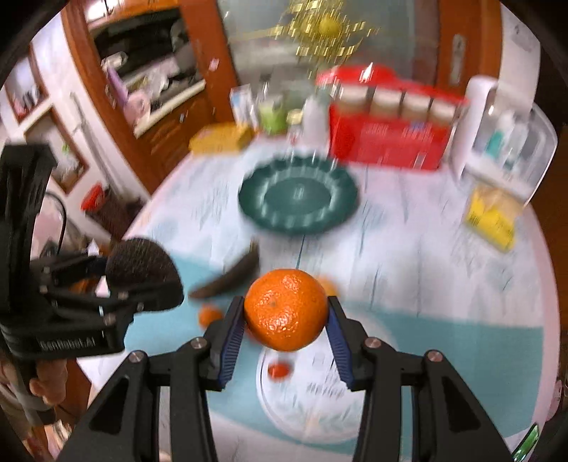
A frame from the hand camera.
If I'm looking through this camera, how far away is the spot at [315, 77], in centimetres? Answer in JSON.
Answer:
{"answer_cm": 49.3}
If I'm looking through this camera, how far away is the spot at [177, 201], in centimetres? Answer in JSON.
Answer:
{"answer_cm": 48.8}
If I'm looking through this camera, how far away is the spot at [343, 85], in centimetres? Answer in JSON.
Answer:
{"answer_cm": 31.9}
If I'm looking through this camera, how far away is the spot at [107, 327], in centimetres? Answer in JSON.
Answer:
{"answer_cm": 7.1}
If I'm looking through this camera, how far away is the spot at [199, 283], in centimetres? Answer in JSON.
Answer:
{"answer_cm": 35.5}
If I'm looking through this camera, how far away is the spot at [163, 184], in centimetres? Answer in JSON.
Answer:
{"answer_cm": 54.6}
